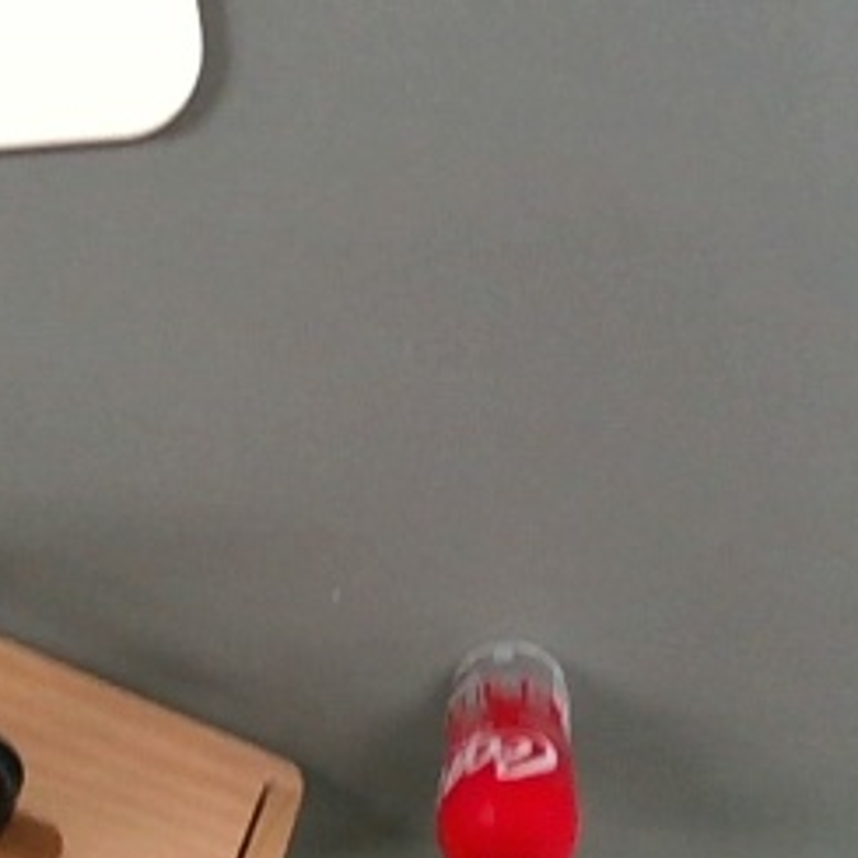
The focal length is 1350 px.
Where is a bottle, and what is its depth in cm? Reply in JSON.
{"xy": [509, 821], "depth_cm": 47.1}
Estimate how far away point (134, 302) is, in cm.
54.0
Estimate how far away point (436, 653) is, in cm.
59.1
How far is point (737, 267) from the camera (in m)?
0.540
